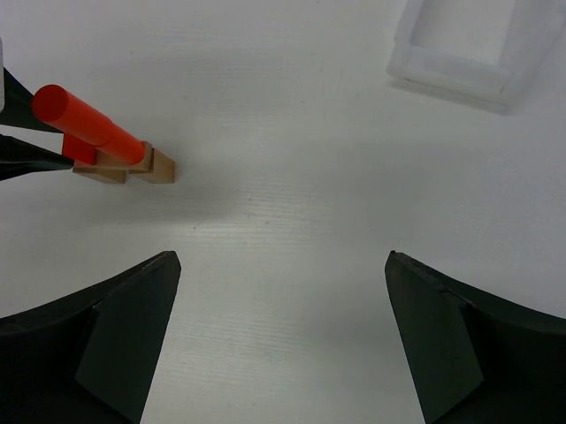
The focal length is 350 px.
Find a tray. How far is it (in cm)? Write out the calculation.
Position in the image: (451, 71)
Endpoints: (391, 55), (546, 55)
Size in pixels = 546 - 391 = 155 px
Real size: about 12.7 cm
Distance = focal length * real size / size in pixels = 350 * 12.7 / 155 = 28.7 cm
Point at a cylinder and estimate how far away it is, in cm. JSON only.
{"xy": [88, 127], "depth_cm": 23.4}
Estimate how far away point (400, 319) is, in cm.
13.1
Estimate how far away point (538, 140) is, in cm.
33.8
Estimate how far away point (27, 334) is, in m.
0.064
